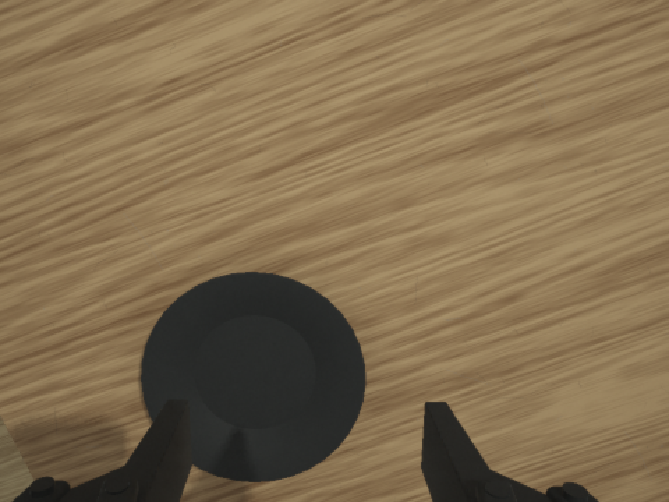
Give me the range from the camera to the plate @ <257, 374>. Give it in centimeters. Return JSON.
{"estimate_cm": 35.4}

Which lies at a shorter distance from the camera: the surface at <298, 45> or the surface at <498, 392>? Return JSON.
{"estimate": "surface at <298, 45>"}

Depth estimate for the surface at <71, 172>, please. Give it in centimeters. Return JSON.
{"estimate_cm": 32.3}

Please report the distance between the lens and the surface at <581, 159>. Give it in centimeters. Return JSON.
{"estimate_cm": 34.7}

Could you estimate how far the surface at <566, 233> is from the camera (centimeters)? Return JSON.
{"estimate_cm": 35.6}

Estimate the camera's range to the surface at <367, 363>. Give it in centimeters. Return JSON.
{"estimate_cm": 36.3}

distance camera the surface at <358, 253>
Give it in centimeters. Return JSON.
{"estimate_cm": 34.8}

